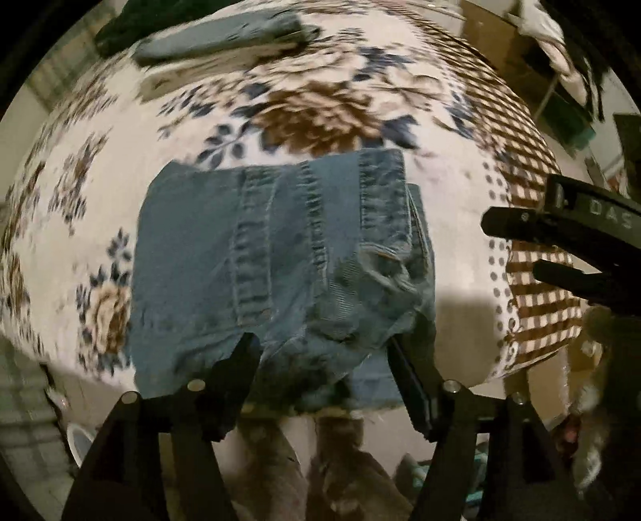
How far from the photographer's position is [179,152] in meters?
0.265

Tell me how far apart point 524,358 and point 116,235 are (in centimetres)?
57.0

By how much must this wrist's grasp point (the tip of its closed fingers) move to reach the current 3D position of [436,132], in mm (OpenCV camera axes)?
(149, -217, 128)

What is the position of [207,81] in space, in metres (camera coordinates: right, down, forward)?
(-0.206, -0.340, 0.302)

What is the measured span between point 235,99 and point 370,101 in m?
0.196

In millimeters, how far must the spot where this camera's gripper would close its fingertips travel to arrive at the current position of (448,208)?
209

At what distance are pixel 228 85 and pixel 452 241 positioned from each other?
40.3 cm

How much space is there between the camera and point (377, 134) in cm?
25.6

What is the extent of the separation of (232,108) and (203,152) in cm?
8.4

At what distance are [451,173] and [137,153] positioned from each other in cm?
46.6

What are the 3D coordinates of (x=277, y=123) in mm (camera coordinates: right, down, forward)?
(-58, -187, 265)

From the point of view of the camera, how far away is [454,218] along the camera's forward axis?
241mm

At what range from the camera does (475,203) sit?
0.800 ft

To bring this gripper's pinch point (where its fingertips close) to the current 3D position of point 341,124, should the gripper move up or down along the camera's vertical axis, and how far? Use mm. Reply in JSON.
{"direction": "up", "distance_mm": 215}

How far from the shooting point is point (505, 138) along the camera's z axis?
0.266 meters

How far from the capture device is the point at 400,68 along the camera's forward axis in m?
0.293

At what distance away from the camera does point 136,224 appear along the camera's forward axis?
0.859ft

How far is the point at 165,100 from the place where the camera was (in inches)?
11.82

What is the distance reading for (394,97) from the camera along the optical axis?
273mm

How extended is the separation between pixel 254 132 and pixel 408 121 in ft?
0.652

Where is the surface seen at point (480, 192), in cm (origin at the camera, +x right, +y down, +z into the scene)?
(19.5, -9.7, 24.6)

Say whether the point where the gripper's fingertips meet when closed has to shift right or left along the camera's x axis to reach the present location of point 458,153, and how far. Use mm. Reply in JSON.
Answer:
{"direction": "right", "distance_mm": 174}
